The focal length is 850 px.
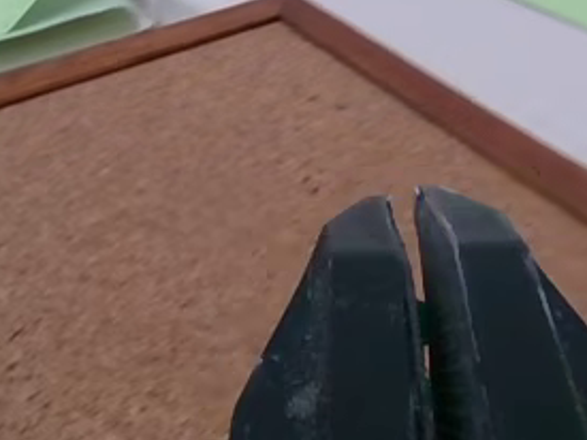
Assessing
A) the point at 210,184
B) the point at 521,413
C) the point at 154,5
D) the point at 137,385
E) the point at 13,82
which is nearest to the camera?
the point at 521,413

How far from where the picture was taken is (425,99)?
278mm

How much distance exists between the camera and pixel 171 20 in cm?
35.4

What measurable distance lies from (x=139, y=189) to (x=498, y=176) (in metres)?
0.10

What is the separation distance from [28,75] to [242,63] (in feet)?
0.24

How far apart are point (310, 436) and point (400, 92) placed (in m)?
0.23

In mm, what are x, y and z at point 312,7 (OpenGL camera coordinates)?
(8, 84, -329)

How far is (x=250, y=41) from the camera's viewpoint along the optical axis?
314 mm

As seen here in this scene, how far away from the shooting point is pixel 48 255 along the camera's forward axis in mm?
224

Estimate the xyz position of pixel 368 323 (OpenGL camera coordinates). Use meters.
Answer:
(0.006, -0.009, -0.071)

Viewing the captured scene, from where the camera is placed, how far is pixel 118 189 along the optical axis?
0.24 m

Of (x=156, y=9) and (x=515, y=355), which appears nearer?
(x=515, y=355)

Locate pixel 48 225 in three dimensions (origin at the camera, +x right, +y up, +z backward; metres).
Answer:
(-0.067, -0.001, -0.233)

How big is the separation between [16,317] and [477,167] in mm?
134

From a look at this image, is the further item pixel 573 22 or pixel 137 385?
pixel 573 22

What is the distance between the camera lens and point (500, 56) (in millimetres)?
329

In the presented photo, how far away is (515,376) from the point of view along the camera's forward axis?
65 millimetres

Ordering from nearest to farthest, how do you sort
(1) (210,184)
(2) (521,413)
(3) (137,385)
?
(2) (521,413)
(3) (137,385)
(1) (210,184)

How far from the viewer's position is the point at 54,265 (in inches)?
8.65

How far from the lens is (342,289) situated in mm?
75

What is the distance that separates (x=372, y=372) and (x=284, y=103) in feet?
0.72

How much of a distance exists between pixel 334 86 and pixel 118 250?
0.10 m

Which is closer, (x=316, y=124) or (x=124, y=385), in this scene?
(x=124, y=385)
